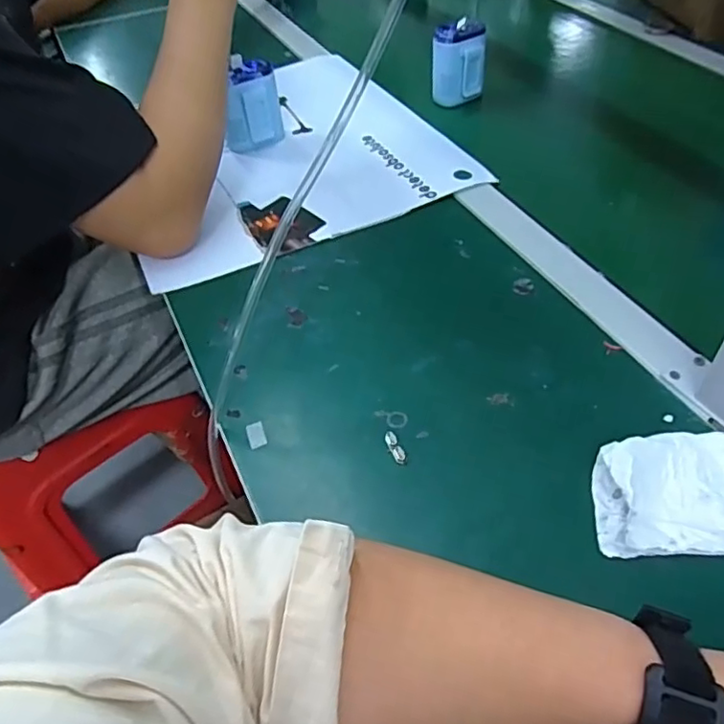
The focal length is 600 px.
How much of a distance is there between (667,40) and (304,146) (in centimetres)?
57.6

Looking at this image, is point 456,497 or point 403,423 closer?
point 456,497

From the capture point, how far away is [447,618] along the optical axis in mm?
259

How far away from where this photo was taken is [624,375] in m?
0.433

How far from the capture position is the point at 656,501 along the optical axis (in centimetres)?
35.3

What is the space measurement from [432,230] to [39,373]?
43.6 cm

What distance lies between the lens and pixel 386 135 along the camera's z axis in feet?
2.281

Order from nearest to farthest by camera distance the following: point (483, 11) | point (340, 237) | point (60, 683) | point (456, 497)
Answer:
point (60, 683) < point (456, 497) < point (340, 237) < point (483, 11)

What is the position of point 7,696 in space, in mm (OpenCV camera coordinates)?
(-110, 104, 193)

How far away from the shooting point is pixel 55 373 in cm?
65.7

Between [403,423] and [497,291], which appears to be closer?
[403,423]

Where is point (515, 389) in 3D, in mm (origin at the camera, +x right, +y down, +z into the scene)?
(112, 20, 430)

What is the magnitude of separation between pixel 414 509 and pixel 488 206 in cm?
34.0

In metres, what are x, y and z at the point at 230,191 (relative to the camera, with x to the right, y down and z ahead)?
(-0.135, -0.176, 0.633)

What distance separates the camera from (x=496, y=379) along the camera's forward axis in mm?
437

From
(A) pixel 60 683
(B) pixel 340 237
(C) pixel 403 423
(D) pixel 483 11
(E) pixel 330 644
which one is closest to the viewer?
(A) pixel 60 683

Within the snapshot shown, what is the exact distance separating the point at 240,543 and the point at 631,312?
14.13 inches

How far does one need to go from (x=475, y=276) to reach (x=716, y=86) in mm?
616

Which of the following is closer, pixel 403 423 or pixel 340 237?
pixel 403 423

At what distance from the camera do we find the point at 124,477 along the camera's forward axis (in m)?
1.297

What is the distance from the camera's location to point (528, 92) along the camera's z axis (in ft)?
3.569

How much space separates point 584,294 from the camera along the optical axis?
49.6 centimetres

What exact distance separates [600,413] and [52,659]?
34.7 centimetres
